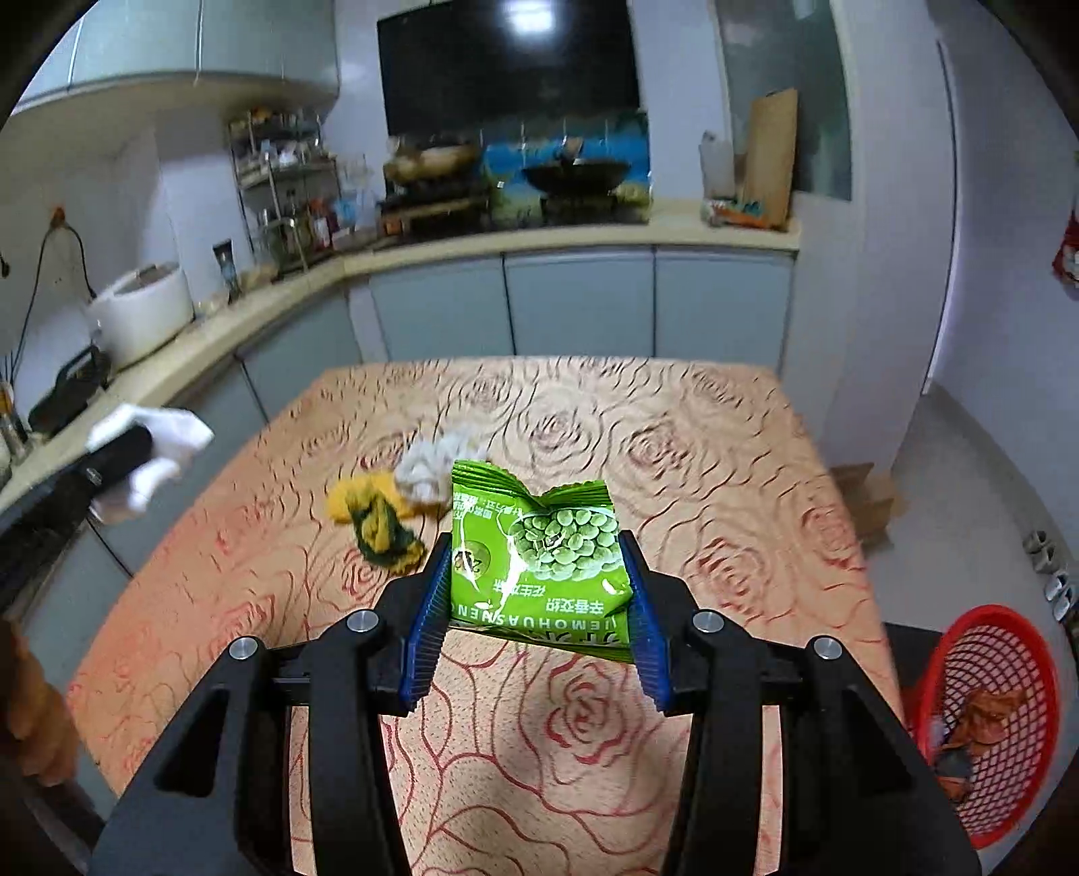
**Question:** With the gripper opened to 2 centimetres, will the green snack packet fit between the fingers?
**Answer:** Nope

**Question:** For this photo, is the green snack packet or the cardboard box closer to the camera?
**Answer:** The green snack packet

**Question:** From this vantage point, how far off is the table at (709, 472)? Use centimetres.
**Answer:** 32.9 centimetres

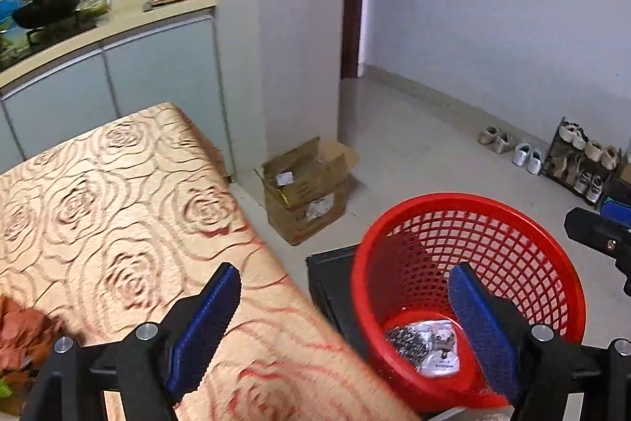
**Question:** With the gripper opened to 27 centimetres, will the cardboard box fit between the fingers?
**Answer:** Nope

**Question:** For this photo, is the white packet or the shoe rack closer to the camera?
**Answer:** The white packet

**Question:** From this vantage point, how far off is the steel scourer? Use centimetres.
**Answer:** 32.4 centimetres

